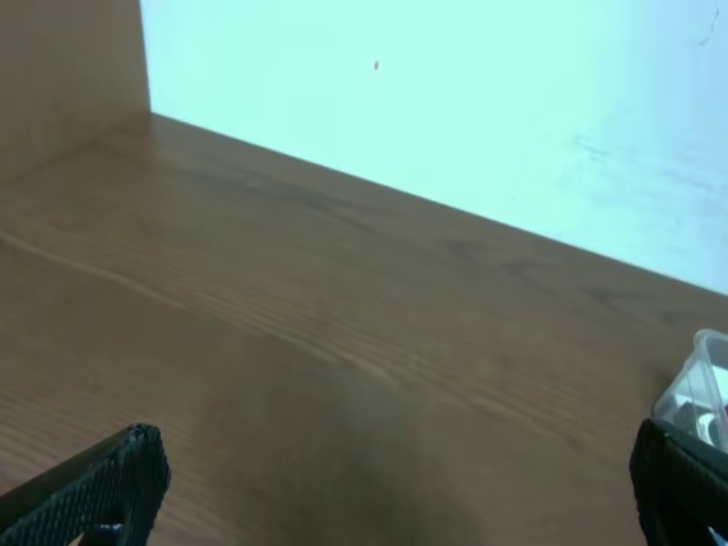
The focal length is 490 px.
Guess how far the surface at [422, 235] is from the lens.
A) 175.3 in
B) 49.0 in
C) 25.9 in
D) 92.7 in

C

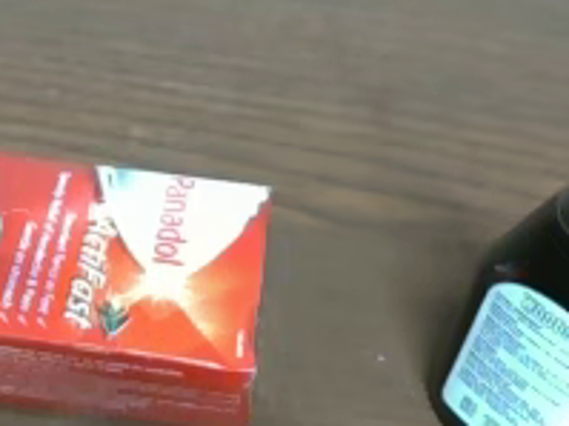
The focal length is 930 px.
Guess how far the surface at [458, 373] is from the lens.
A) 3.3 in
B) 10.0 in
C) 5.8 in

B

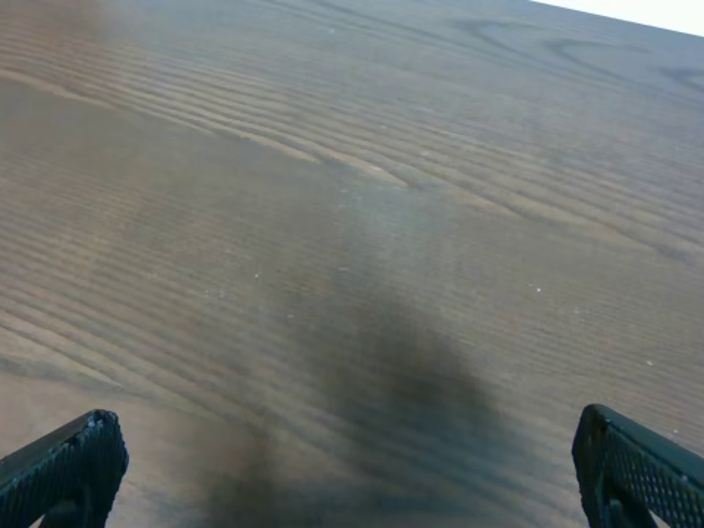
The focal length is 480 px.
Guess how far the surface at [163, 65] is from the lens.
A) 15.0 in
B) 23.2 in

A

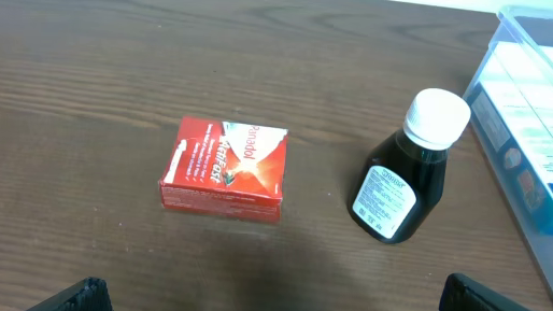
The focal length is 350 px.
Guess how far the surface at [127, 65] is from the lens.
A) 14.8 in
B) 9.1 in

A

